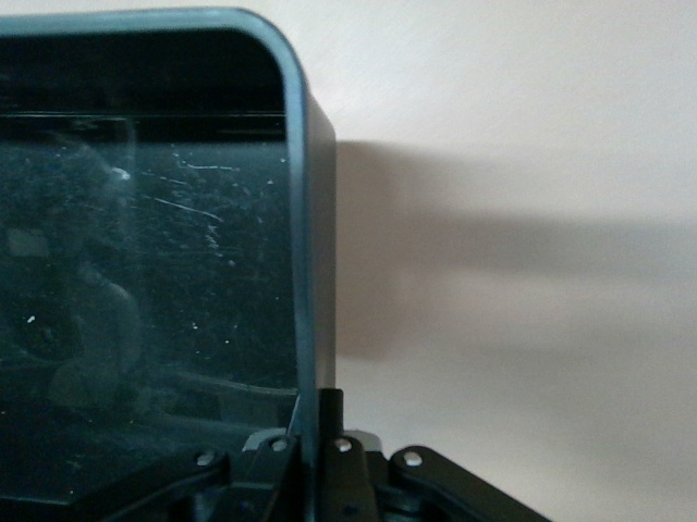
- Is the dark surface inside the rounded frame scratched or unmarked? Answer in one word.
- Scratched
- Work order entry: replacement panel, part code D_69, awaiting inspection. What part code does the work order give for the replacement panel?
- Part code D_69
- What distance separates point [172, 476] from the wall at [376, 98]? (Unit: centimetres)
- 19.5 cm
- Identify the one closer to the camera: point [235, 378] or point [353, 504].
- point [353, 504]
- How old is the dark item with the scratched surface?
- I can't tell its age from the photo.
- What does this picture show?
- A dark, rounded-corner item with a scratched, shiny inner surface sits against a pale background that has soft shadows on it, with black gripper parts at the bottom.
